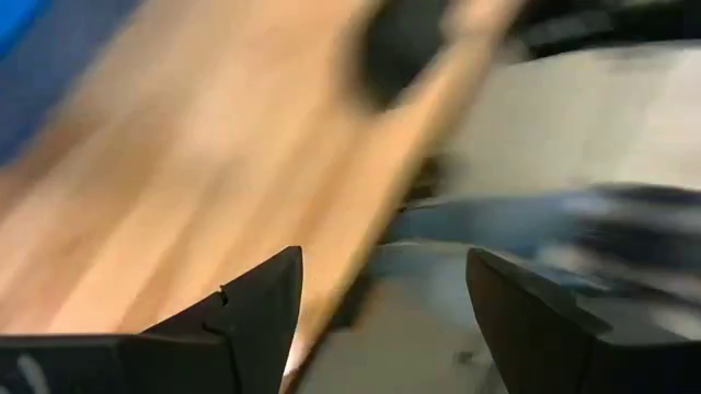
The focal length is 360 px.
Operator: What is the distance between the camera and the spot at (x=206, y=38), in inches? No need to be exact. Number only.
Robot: 13
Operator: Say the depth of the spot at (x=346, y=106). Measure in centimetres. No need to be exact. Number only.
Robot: 40
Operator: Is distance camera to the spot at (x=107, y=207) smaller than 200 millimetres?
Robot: Nope.
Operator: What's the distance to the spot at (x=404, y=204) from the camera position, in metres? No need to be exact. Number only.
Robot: 0.46
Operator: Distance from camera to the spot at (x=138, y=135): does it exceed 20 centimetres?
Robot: Yep.
